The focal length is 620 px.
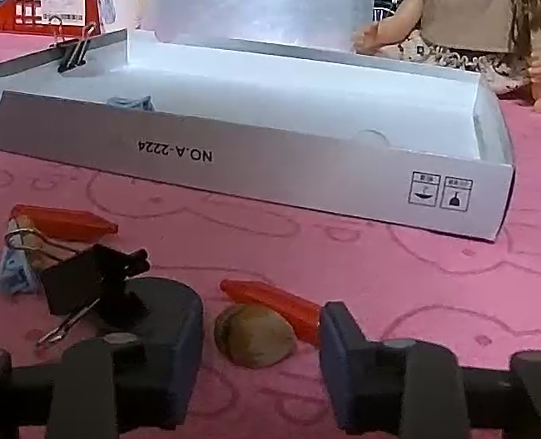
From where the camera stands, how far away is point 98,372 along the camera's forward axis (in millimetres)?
85

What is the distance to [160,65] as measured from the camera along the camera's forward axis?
1.679 feet

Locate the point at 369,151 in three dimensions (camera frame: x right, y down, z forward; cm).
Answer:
(4.2, -2.9, 26.3)

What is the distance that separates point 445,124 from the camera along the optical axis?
41.9 cm

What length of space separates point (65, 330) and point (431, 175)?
0.529 ft

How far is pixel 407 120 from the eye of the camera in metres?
0.418

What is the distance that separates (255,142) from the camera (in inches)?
10.82

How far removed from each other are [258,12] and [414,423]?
56.0 centimetres

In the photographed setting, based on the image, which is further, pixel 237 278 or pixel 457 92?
pixel 457 92

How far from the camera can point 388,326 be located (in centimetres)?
20.6

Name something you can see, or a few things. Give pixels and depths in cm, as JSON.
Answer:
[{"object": "black binder clip", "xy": [92, 283], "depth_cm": 18.2}, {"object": "blue hair clip", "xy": [13, 274], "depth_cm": 19.7}, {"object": "brown nut", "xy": [256, 337], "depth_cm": 17.5}]

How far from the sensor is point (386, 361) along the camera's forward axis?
9.9 centimetres

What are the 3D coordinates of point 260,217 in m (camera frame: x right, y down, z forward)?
(-0.005, -0.001, 0.272)

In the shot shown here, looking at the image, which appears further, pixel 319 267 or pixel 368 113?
pixel 368 113

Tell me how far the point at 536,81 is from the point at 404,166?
31.0cm

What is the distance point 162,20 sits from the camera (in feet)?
1.911

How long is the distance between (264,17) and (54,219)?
1.334ft

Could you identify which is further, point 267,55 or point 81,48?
point 267,55
